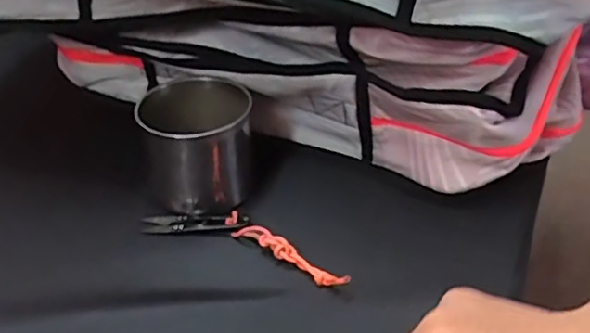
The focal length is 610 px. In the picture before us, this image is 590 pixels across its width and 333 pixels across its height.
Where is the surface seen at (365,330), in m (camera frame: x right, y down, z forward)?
(0.051, 0.120, 0.445)

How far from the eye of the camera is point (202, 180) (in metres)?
0.55

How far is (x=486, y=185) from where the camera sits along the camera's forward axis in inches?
21.20

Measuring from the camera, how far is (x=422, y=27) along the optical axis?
1.565 ft

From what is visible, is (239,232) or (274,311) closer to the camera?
(274,311)

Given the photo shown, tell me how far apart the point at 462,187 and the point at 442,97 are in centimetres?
9.4

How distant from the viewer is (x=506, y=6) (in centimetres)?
45.3

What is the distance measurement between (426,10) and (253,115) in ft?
0.73

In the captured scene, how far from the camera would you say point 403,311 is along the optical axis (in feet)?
1.50

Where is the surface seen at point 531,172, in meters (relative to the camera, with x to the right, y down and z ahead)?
(0.231, 0.006, 0.594)

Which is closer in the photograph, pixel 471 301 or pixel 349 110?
pixel 471 301

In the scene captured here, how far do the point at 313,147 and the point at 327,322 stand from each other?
21.7 centimetres

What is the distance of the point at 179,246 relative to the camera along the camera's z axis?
1.731 ft

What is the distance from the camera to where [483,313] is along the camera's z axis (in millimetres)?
258

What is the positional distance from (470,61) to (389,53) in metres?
0.07

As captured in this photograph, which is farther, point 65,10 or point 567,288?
point 567,288

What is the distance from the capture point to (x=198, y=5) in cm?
54.1

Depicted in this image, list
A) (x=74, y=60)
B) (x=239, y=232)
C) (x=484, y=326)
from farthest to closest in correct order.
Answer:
(x=74, y=60), (x=239, y=232), (x=484, y=326)

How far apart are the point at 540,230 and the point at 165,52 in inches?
55.18

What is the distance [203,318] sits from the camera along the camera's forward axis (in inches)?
17.97

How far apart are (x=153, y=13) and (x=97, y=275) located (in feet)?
0.79

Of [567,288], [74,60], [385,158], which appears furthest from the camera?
[567,288]

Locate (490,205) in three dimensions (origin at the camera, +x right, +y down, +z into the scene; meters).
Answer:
(0.177, 0.035, 0.551)
